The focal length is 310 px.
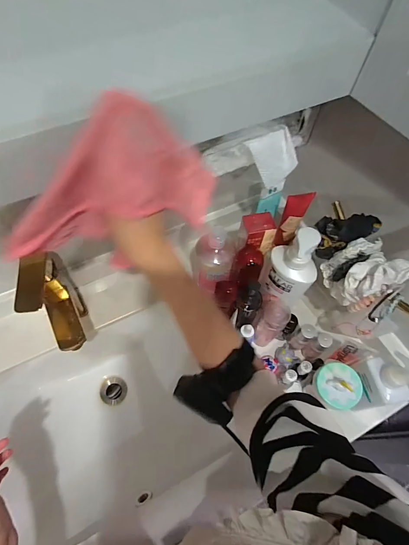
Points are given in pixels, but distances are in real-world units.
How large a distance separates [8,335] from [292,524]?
0.585m

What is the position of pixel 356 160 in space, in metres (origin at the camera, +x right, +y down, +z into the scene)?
(0.257, -0.188, 0.537)

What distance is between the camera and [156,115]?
27.5 cm

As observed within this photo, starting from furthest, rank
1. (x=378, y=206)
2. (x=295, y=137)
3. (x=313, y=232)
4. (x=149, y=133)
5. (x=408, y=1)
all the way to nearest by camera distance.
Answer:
(x=378, y=206)
(x=295, y=137)
(x=313, y=232)
(x=408, y=1)
(x=149, y=133)

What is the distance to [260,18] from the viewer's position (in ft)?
1.210

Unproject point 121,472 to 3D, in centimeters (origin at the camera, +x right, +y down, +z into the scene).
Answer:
(-15.3, 36.7, 55.3)

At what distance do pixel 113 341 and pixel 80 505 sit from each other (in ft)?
1.014

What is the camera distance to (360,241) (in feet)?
1.385

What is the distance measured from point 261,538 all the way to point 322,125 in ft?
1.946

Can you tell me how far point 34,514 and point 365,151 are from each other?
81.6 centimetres

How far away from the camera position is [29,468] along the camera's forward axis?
55.4 centimetres

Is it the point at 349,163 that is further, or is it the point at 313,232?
the point at 349,163

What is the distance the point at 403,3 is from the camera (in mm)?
314

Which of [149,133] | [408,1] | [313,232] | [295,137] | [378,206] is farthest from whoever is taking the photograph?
[378,206]

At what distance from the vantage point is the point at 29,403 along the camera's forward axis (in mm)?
618

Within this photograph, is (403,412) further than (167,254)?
Yes

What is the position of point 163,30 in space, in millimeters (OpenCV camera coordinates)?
(-43, -256, 344)

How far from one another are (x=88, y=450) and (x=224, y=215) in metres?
0.564

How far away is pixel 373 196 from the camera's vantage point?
526 millimetres

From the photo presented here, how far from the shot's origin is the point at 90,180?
0.283 m

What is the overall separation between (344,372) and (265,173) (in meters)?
0.323

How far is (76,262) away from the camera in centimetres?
60.1

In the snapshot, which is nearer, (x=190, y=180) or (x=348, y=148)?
(x=190, y=180)
